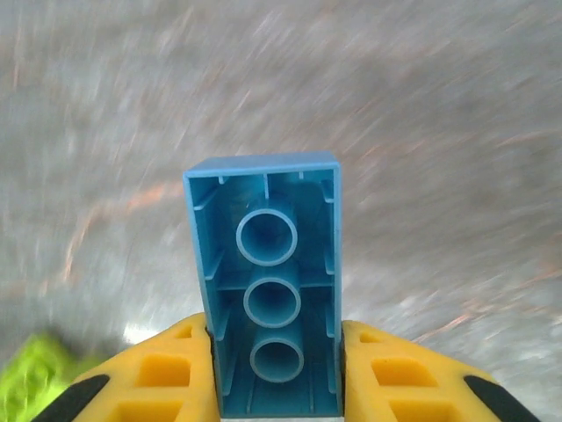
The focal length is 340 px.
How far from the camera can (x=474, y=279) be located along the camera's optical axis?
185 mm

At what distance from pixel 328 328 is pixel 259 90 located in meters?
0.148

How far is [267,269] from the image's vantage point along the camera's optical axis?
0.077 metres

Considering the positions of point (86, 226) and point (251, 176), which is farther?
point (86, 226)

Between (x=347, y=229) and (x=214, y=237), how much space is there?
0.389ft

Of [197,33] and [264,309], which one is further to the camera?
[197,33]

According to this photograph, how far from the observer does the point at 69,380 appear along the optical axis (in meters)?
0.182

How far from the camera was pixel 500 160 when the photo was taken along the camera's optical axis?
186 millimetres

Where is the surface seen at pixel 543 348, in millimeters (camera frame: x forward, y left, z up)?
(183, -139, -75)

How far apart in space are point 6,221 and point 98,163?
6.5 cm

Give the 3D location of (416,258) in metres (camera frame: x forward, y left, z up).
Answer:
(0.187, -0.072, -0.027)

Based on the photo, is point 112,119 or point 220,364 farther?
point 112,119

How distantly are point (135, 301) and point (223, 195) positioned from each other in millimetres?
144

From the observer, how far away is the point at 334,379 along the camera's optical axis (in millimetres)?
78

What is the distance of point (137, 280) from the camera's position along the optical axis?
194mm

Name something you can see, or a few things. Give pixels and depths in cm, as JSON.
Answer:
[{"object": "green blob", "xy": [35, 374], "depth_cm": 18.4}, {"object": "blue brick", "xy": [268, 299], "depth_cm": 8.5}, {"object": "table", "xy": [439, 105], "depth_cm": 18.8}]

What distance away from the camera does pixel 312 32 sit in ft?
0.632

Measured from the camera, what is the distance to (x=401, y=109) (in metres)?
0.189
